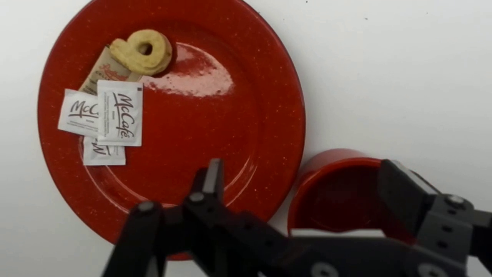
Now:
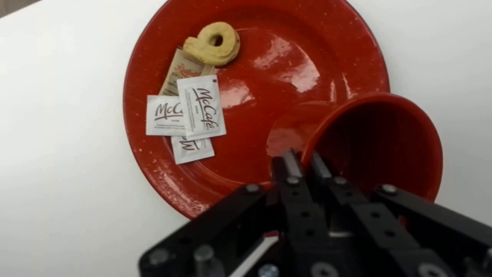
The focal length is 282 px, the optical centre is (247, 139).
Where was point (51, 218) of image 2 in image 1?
out of view
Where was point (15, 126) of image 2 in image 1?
out of view
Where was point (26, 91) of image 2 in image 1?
out of view
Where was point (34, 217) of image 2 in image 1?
out of view
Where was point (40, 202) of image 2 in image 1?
out of view
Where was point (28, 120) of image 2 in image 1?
out of view
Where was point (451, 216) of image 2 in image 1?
on the gripper
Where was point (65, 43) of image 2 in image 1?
out of view
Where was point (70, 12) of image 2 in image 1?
out of view
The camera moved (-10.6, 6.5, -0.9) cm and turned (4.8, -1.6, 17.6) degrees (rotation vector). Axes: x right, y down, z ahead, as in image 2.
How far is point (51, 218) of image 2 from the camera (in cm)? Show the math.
In image 1: out of view, so can't triangulate
Depth ≈ 34.8 cm
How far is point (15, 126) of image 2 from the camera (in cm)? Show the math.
In image 1: out of view, so can't triangulate
Depth ≈ 34.4 cm
